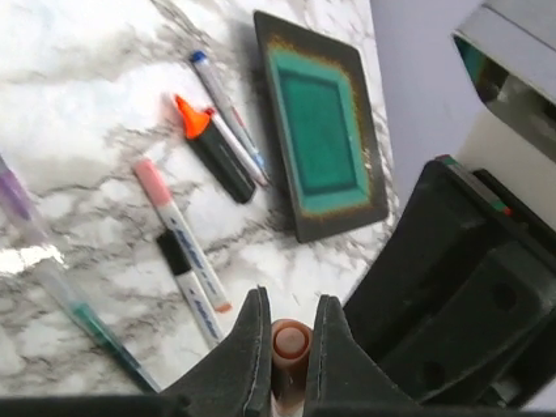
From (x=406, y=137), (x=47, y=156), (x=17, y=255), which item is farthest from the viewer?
(x=406, y=137)

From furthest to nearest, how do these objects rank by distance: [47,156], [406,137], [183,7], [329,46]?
[406,137], [329,46], [183,7], [47,156]

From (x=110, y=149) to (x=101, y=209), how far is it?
4.0 cm

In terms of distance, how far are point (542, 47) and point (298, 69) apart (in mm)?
420

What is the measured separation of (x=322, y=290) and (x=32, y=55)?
32.0 cm

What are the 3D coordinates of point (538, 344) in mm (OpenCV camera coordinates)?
(86, 45, 159)

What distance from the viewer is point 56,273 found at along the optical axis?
0.280 m

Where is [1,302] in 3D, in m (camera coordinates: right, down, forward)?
(-0.136, 0.047, 0.261)

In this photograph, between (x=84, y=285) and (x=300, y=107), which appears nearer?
(x=84, y=285)

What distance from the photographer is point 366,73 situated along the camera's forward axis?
70.5cm

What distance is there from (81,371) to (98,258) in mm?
65

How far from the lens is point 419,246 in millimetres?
153

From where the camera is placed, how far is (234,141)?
0.421m

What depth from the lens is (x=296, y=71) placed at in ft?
1.687

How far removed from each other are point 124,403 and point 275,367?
0.059m

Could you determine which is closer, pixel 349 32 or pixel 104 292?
pixel 104 292

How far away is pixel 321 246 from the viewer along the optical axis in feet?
1.705

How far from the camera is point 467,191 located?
152 mm

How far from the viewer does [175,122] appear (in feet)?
1.260

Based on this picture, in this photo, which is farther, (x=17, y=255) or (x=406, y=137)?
(x=406, y=137)

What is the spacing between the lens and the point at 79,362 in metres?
0.287

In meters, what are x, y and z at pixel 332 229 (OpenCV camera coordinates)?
(0.055, 0.021, 0.506)

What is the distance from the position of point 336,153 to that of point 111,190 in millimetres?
292
